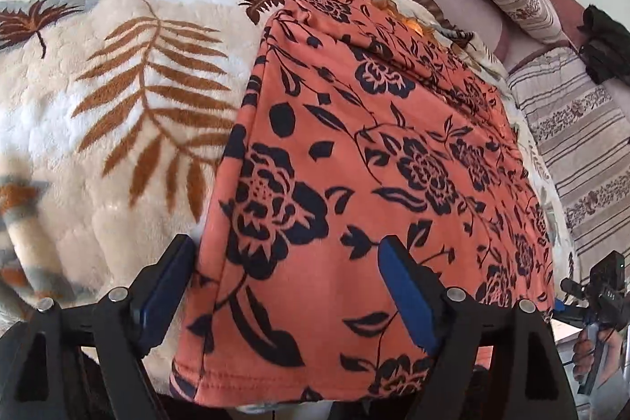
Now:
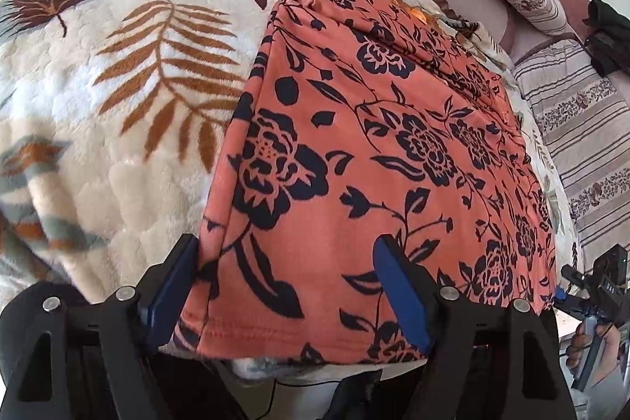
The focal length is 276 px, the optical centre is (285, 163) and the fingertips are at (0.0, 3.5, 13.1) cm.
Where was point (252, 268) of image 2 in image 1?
[249, 321]
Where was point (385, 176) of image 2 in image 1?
[386, 211]
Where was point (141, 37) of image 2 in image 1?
[124, 59]
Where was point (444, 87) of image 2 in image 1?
[443, 104]
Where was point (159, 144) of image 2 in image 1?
[145, 188]
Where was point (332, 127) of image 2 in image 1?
[331, 159]
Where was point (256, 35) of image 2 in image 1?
[249, 54]
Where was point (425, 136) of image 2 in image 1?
[426, 162]
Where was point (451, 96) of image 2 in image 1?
[451, 114]
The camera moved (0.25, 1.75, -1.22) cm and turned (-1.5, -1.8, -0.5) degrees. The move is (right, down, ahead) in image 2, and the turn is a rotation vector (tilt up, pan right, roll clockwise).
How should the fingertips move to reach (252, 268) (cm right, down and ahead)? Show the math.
In image 1: (249, 321)
Lens distortion: too large to triangulate
Depth by eye: about 11.7 cm
Right of the camera: about -1.5 cm
Down from the camera: about 4.7 cm
From the fingertips = (right, down, depth) - fingertips = (-1.5, 4.7, 11.7) - (0.0, 3.5, 13.1) = (-1.5, 1.2, -1.4) cm
Between the fingers? yes
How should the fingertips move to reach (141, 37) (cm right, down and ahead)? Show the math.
In image 1: (124, 59)
Lens distortion: too large to triangulate
Depth by eye: about 16.7 cm
Right of the camera: about -10.6 cm
Down from the camera: about -9.3 cm
From the fingertips = (right, down, depth) - fingertips = (-10.6, -9.3, 16.7) - (0.0, 3.5, 13.1) = (-10.6, -12.8, 3.6) cm
Between the fingers? no
